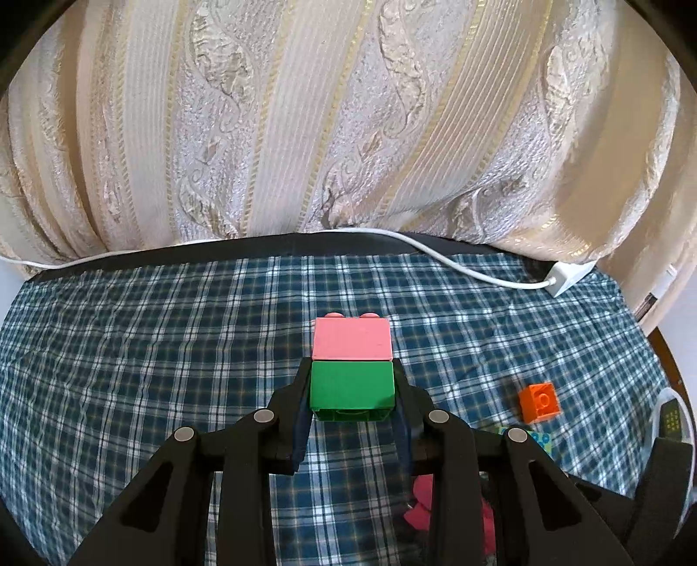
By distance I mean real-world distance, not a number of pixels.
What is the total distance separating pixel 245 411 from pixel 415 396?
0.144m

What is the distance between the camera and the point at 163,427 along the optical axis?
0.155 meters

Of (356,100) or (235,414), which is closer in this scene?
(235,414)

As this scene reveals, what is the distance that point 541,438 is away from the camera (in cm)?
15.6

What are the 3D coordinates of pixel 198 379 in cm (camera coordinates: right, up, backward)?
(-12.5, -7.0, -19.0)

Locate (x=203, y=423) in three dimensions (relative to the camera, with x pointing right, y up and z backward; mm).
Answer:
(-111, -98, -166)

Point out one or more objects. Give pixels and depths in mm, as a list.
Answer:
- green brick (352, 383): 96 mm

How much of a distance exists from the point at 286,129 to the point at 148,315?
23.9 cm

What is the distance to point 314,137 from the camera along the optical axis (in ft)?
0.762

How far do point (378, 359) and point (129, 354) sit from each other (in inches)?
9.61

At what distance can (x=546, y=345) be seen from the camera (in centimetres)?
24.2

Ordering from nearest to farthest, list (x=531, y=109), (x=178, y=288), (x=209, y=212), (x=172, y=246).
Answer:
(x=531, y=109) → (x=178, y=288) → (x=209, y=212) → (x=172, y=246)

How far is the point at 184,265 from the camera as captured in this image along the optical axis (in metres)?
0.280

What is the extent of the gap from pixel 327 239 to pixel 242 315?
5.70 inches

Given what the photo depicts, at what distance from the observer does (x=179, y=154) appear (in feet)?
0.683

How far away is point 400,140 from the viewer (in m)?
0.241

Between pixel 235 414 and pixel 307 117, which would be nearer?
pixel 235 414

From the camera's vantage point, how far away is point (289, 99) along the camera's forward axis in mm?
200
